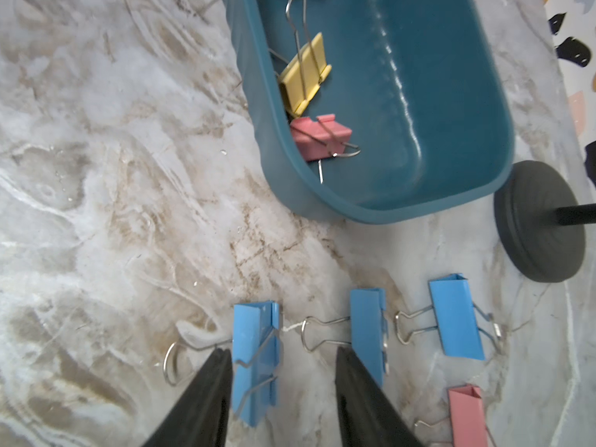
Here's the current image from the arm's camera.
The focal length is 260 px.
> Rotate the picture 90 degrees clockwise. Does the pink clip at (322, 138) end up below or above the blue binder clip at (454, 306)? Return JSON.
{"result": "above"}
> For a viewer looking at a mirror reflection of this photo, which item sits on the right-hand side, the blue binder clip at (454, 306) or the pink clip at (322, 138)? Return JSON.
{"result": "the pink clip"}
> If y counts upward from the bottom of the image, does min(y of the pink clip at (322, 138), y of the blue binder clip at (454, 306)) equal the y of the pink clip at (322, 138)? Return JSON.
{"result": "no"}
